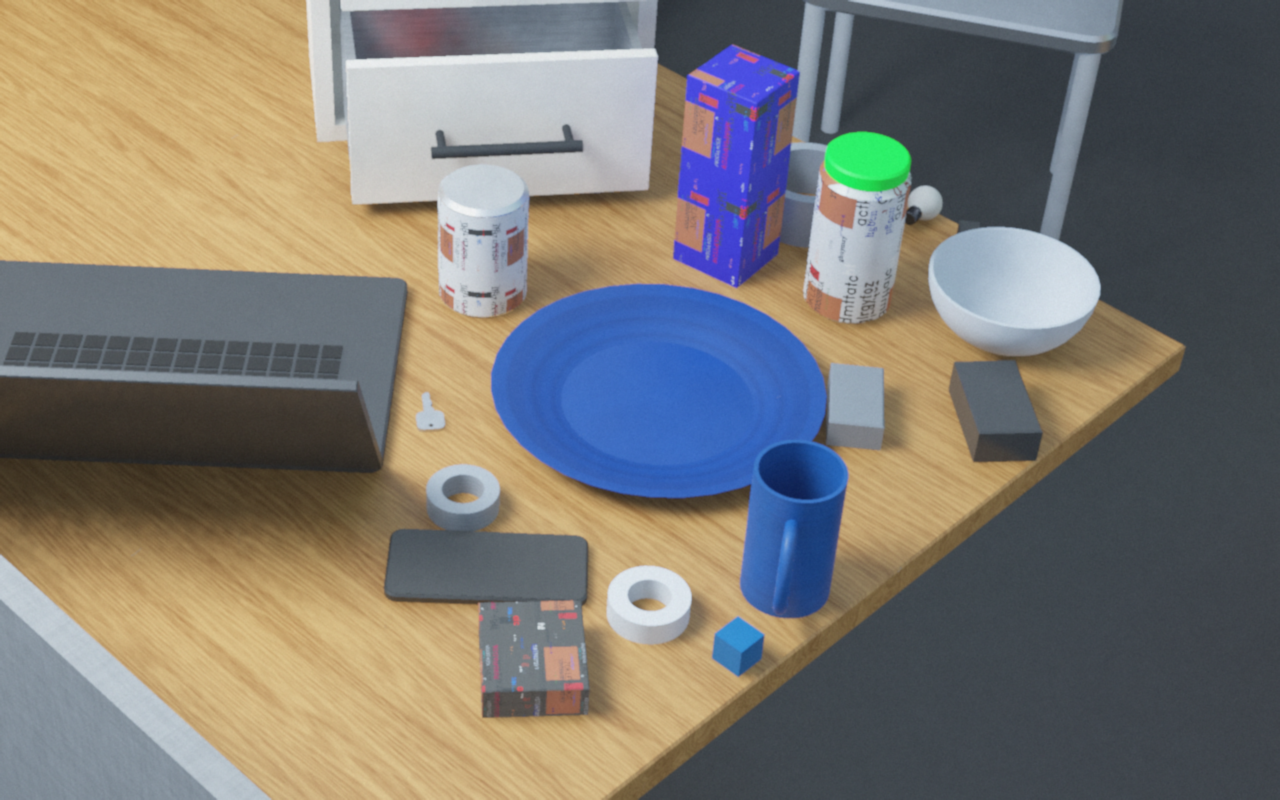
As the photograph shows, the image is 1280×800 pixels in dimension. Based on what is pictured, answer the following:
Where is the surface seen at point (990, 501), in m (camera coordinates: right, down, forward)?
(0.271, 0.079, 1.580)

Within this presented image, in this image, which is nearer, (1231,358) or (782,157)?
(782,157)

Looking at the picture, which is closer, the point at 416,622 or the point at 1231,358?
the point at 416,622

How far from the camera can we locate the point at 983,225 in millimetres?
3195

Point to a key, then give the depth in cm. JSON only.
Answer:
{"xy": [429, 417], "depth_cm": 160.7}

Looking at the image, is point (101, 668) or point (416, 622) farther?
point (416, 622)

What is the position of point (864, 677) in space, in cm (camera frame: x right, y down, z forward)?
(26.9, 33.2, 244.4)

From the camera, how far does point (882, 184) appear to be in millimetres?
1644

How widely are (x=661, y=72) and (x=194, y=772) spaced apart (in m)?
1.121

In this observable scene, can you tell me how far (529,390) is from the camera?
1.626 metres

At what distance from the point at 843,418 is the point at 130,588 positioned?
21.85 inches

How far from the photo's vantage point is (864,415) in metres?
1.604

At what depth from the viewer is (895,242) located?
1.693 meters

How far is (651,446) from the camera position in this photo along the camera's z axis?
1.595m

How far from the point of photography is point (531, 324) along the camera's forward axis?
167.9 centimetres

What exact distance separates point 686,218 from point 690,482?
11.96 inches

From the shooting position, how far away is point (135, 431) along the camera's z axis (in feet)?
4.804

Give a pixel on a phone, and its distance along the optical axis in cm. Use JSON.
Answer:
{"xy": [485, 567], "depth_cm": 147.6}

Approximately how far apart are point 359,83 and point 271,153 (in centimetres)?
19.8
